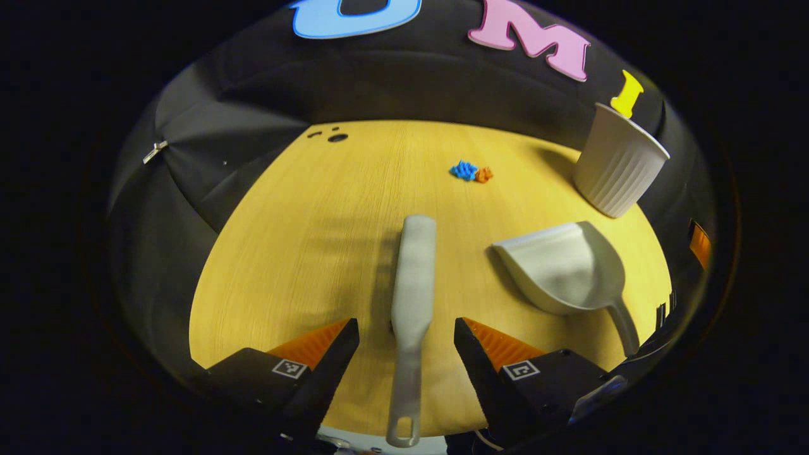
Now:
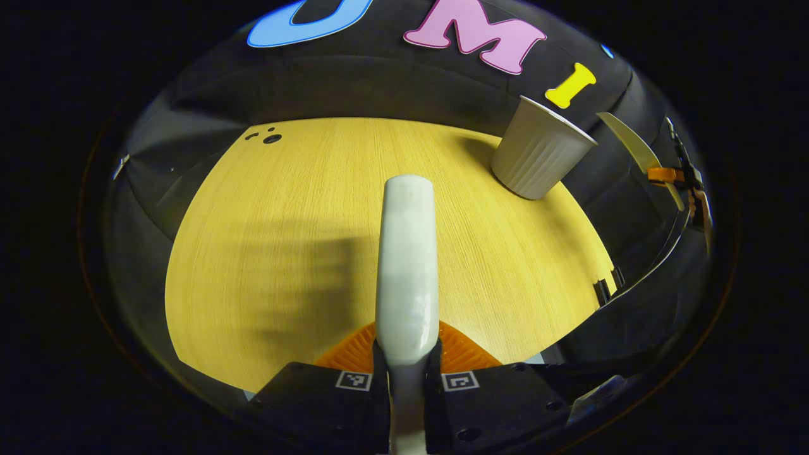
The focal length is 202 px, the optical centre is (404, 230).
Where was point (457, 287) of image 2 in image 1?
hidden
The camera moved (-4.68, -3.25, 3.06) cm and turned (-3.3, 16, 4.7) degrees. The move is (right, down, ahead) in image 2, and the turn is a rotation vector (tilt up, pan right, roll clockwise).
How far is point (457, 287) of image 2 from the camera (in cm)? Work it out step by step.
In image 1: hidden, so can't triangulate
Depth by eye ≈ 27.5 cm
